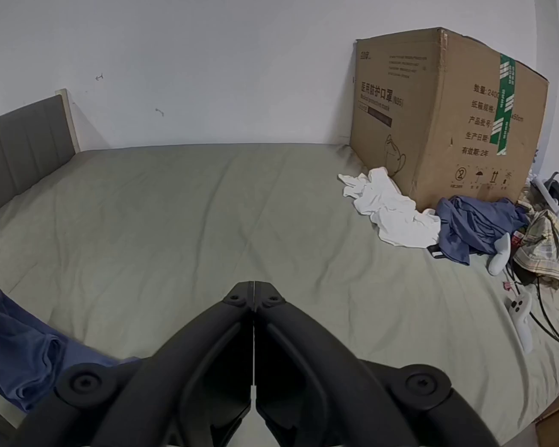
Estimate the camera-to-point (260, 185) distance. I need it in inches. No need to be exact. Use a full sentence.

Looking through the camera, point (260, 185) is about 29 in away.

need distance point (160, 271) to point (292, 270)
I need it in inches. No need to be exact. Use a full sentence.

As the crow flies, point (160, 271) to point (292, 270) is 10 in.

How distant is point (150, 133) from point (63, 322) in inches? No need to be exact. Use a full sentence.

The estimated distance from point (150, 133) to point (63, 322) is 40 in.

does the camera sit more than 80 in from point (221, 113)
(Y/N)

N.

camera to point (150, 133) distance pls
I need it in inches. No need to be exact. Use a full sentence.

The range from the camera to point (150, 133) is 41 in.

